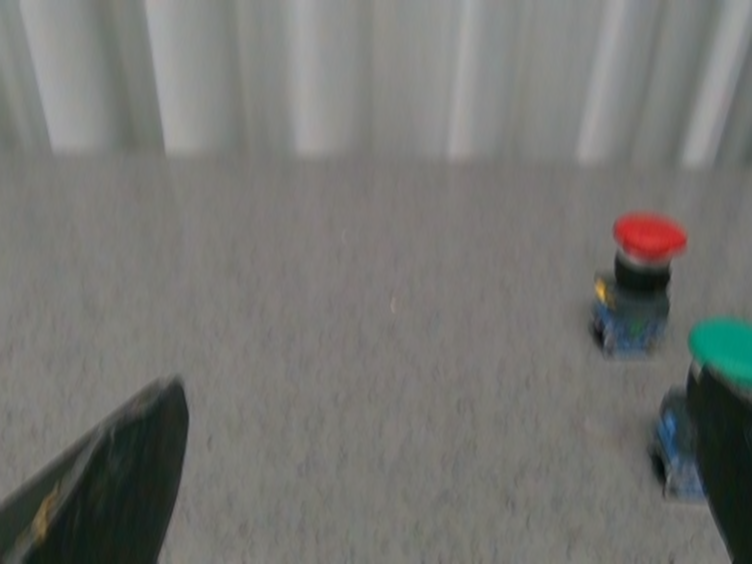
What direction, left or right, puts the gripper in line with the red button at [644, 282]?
Right.
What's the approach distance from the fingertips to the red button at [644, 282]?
Around 0.209 meters forward.
